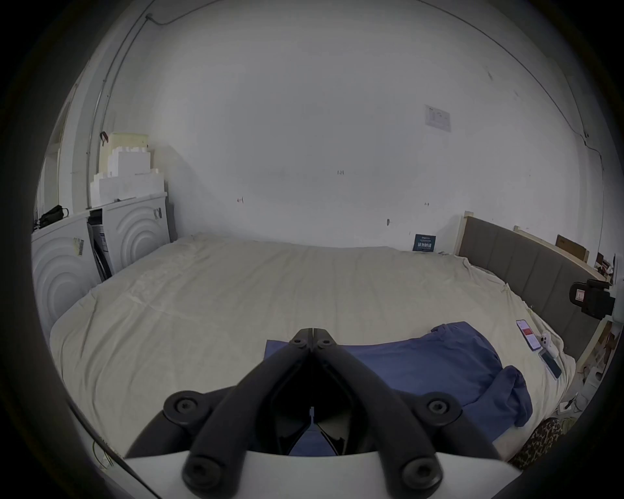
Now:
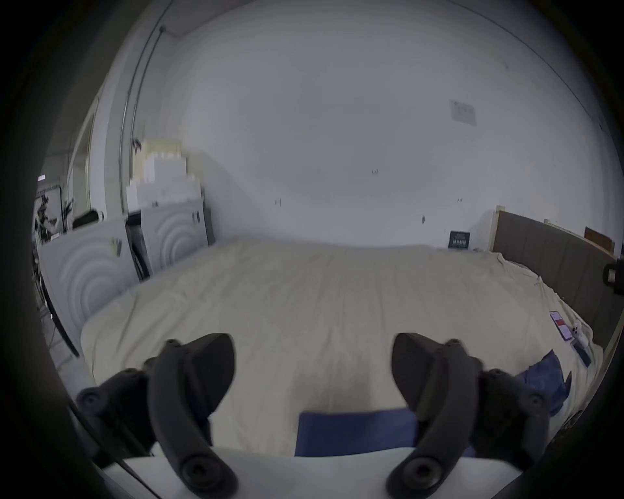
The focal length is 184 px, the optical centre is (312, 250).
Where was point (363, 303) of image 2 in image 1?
[317, 308]
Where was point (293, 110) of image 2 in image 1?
[262, 105]
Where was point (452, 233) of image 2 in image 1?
[418, 236]
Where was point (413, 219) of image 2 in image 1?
[377, 221]
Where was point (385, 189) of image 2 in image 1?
[349, 190]
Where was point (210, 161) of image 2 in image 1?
[175, 155]
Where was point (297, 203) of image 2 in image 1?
[259, 201]
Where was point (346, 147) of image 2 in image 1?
[313, 145]
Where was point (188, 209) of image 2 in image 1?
[150, 205]
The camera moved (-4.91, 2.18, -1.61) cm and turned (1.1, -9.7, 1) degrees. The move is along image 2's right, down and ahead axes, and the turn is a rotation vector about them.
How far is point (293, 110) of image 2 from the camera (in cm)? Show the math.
In image 1: (262, 105)
Lens distortion: too large to triangulate
Depth: about 99.3 cm
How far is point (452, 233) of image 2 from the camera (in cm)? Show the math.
In image 1: (418, 236)
Lens distortion: too large to triangulate
Depth: about 102.1 cm
